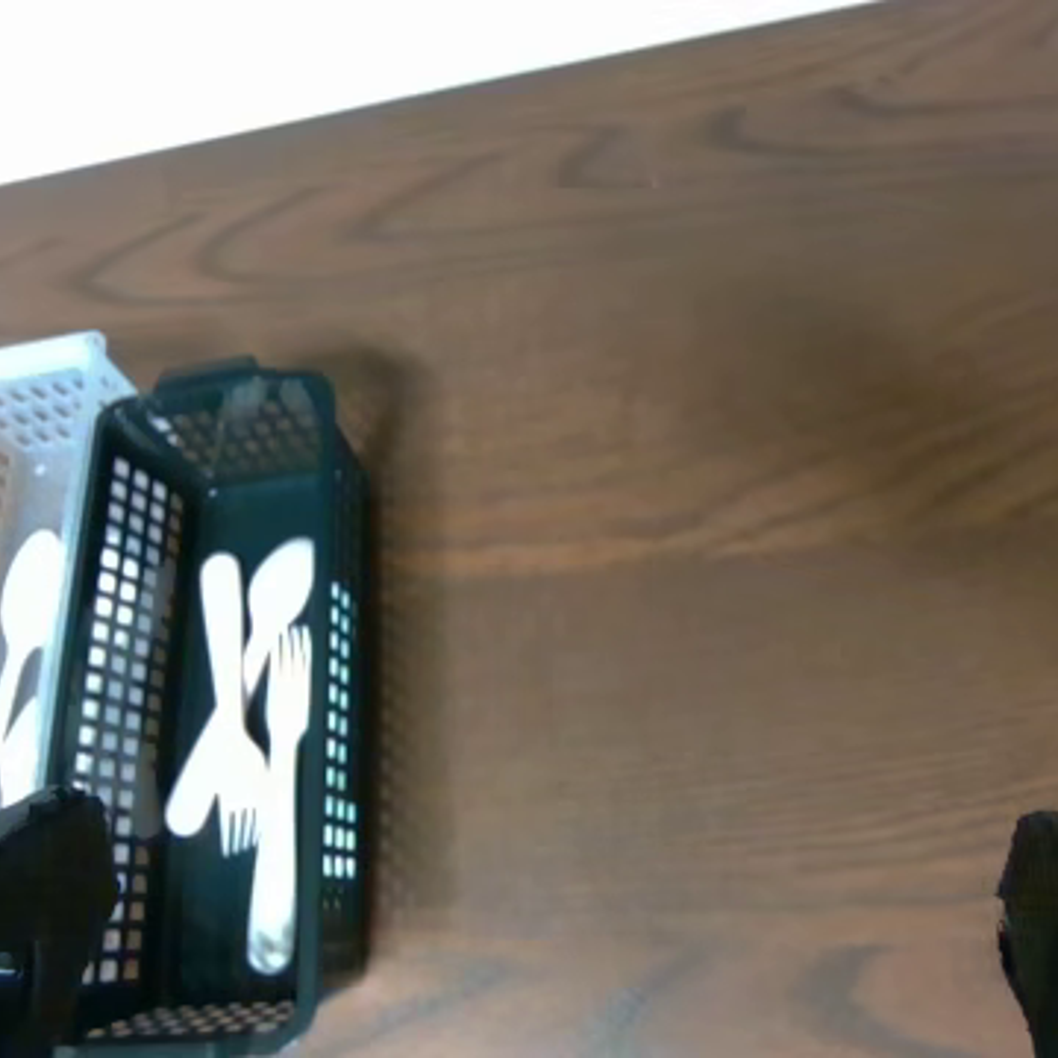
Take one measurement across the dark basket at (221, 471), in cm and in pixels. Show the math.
True size ≈ 13.2 cm
Edges: (59, 709), (362, 707)
Apparent size = √((362 - 59)² + (709 - 707)²) = 303 px
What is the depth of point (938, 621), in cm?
43.8
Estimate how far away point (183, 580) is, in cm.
51.4
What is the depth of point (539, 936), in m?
0.422
